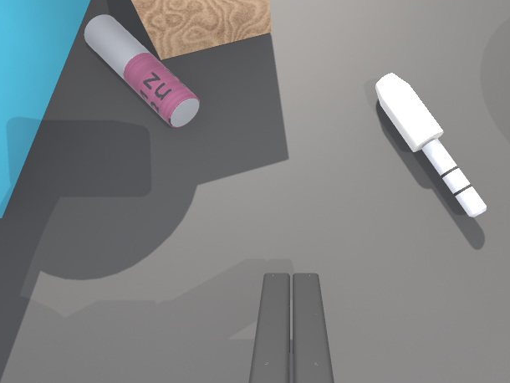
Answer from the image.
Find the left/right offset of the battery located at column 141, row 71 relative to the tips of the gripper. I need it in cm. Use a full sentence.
The off-center distance of the battery located at column 141, row 71 from the gripper centerline is 5.3 cm to the left.

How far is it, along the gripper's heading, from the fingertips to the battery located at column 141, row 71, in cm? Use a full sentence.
Moving straight along its axis, the tool tip reaches the level of the battery located at column 141, row 71 after 3.8 cm.

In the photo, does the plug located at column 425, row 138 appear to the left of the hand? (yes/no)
no

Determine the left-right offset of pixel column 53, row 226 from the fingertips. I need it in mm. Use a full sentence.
Seen from the wrist camera, pixel column 53, row 226 is offset from the fingertips by 83 mm to the left.

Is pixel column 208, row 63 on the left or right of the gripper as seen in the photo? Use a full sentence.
With the gripper as reference, pixel column 208, row 63 sits to the left.

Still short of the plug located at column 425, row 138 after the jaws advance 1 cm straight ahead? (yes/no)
yes

